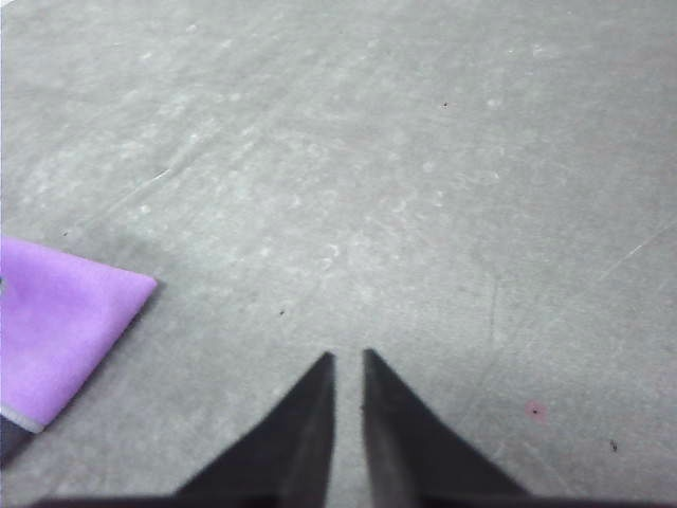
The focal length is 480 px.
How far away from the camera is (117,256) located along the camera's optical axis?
37.1cm

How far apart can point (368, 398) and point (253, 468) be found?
3.7cm

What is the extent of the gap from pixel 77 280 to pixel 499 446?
0.27 metres

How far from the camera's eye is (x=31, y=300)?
326 millimetres

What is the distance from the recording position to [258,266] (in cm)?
34.0

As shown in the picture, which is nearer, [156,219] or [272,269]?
[272,269]

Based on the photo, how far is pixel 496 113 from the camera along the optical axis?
404 millimetres

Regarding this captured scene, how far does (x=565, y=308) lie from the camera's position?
280 millimetres

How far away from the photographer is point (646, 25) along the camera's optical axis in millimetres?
451

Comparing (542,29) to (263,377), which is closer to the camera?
(263,377)

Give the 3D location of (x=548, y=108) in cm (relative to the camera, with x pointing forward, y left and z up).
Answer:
(39.7, -16.6, 11.9)

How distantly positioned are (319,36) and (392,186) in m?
0.27

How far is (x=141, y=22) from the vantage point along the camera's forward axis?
2.162 ft

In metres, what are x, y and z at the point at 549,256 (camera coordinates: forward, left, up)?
(0.305, -0.128, -0.003)

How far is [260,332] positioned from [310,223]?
0.10m

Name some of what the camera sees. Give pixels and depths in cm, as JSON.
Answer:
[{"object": "cloth", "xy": [58, 339], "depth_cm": 29.9}]

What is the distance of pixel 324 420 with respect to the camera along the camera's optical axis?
0.10 m

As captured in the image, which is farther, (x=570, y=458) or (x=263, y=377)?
(x=263, y=377)
